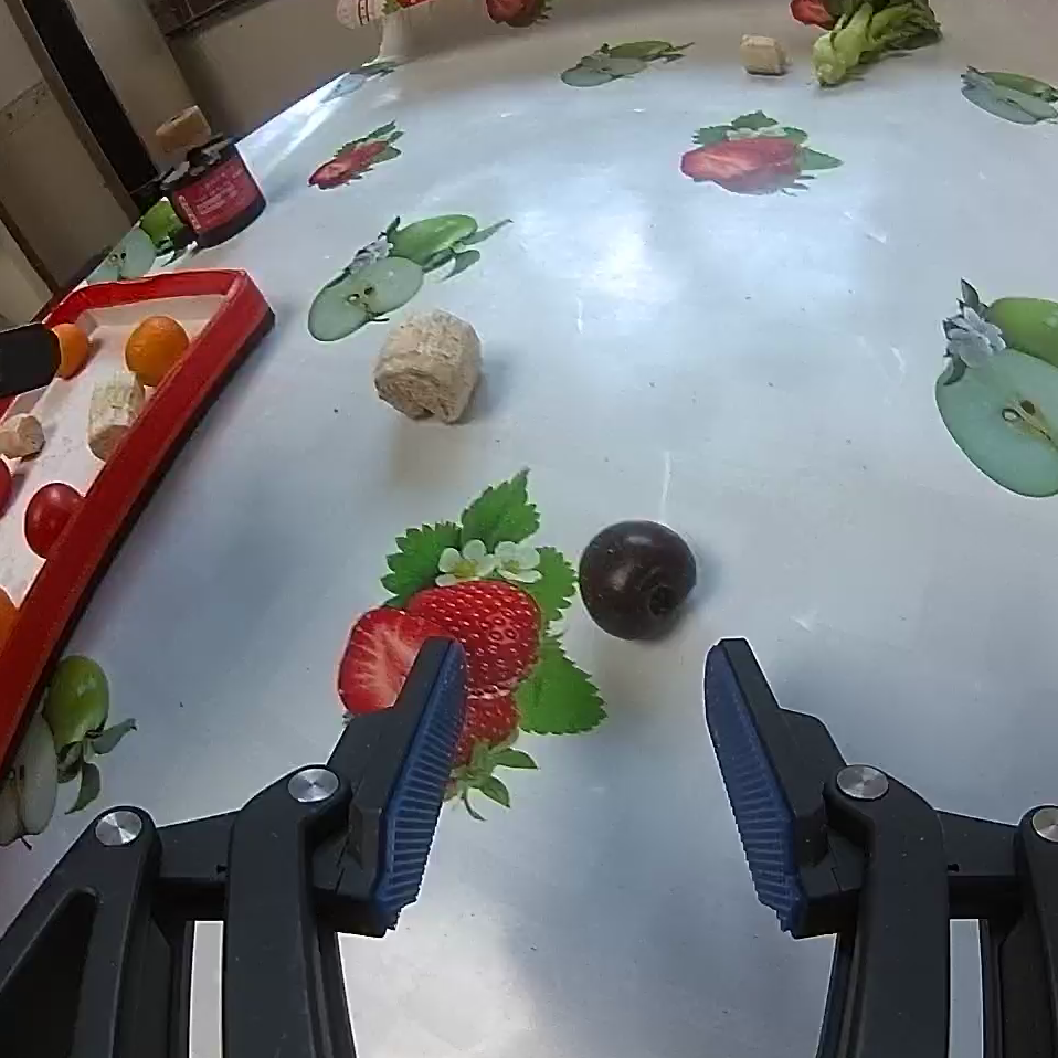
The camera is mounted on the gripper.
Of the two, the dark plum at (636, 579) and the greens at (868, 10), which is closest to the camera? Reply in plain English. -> Of the two, the dark plum at (636, 579) and the greens at (868, 10), the one nearest the camera is the dark plum.
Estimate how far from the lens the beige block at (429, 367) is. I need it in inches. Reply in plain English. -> The distance from the camera to the beige block at (429, 367) is 7.9 inches.
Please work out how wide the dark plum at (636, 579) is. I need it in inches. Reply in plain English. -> The dark plum at (636, 579) is approximately 1.1 inches in width.
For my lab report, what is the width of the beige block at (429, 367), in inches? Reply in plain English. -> To grasp the beige block at (429, 367), the gripper must open about 1.3 inches.
